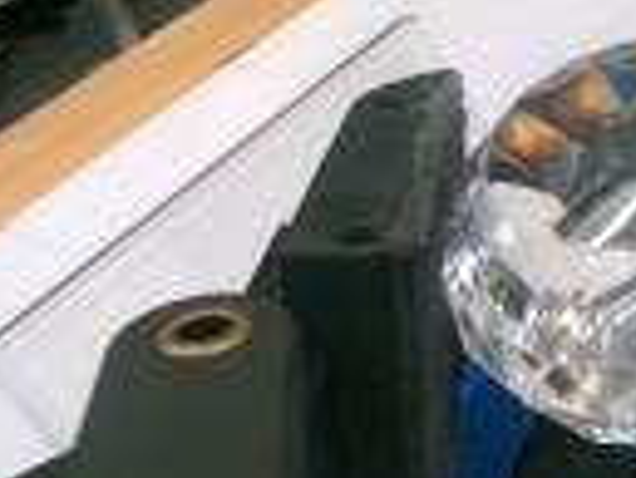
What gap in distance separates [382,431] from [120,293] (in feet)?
0.56

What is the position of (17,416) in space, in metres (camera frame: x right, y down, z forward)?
(-0.087, 0.054, 0.357)

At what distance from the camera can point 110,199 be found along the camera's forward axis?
442 mm

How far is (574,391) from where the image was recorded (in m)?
0.08

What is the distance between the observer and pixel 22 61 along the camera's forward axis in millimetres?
2056

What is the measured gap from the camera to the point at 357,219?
8.6 cm

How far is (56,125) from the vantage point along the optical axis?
1.746 ft

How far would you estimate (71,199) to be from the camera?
44.9cm

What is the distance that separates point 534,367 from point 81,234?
0.36 meters

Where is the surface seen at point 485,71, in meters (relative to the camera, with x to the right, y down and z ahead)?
(0.070, -0.069, 0.438)

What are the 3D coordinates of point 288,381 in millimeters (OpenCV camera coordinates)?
(-2, 10, 75)

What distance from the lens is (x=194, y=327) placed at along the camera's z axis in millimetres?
84

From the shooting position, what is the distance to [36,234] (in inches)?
17.15

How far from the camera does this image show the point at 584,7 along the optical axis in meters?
0.46
